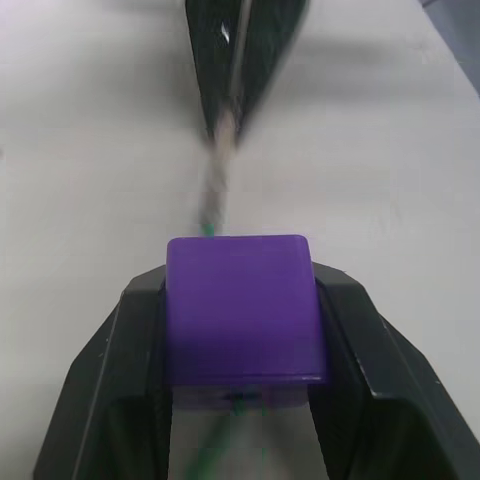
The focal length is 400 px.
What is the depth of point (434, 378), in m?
0.06
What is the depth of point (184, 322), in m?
0.07
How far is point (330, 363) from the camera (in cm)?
6.7
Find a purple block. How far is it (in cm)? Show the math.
Location: (243, 314)
Endpoints: (242, 237), (247, 390)
Size in the image = √((247 − 242)² + (390 − 237)²) = 153 px
Physical size ≈ 2.8 cm
Distance from the camera = focal length × physical size ÷ size in the image = 400 × 2.8 ÷ 153 = 7.3 cm
